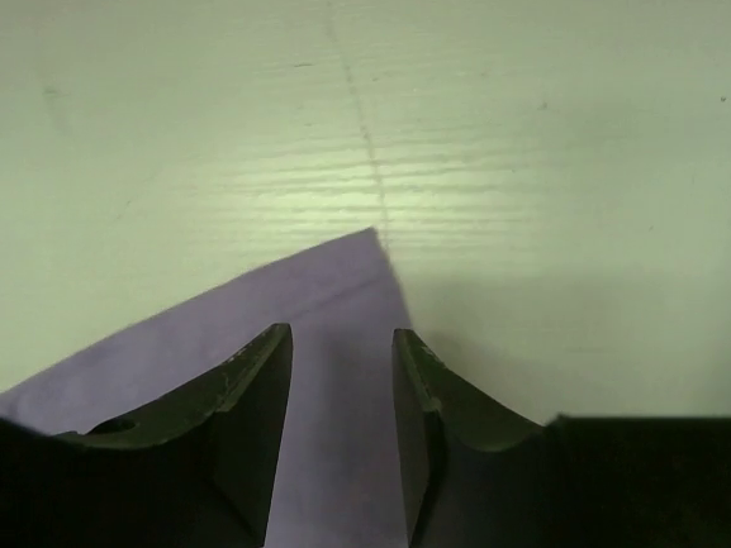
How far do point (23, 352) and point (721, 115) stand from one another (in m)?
0.278

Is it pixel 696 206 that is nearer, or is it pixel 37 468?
pixel 37 468

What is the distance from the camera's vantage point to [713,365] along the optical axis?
6.62 inches

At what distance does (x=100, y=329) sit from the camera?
197 millimetres

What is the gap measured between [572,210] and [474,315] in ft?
0.164

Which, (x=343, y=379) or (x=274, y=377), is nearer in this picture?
(x=274, y=377)

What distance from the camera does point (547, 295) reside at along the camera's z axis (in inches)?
6.91

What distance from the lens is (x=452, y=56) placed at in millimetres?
179

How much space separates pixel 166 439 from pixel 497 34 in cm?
17.1

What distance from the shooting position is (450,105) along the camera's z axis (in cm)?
18.0

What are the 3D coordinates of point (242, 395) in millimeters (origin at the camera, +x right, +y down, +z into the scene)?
(-23, 23, 93)

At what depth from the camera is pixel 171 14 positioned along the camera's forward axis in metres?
0.193

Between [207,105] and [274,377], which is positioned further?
[207,105]

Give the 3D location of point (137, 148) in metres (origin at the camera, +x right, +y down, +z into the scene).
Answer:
(-0.090, -0.049, 0.195)

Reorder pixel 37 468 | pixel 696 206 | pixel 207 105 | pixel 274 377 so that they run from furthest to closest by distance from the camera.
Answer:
pixel 207 105 → pixel 696 206 → pixel 274 377 → pixel 37 468

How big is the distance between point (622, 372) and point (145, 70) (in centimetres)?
21.2

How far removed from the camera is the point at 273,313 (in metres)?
0.187

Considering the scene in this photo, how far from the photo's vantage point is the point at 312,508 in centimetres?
18.6

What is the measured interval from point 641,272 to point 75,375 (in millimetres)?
220

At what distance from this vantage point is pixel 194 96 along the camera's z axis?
7.55 inches

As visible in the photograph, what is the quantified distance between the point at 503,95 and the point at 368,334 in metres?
0.098

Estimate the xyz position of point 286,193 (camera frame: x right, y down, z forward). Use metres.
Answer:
(-0.030, -0.030, 0.187)

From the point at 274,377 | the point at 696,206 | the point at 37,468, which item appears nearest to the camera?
the point at 37,468
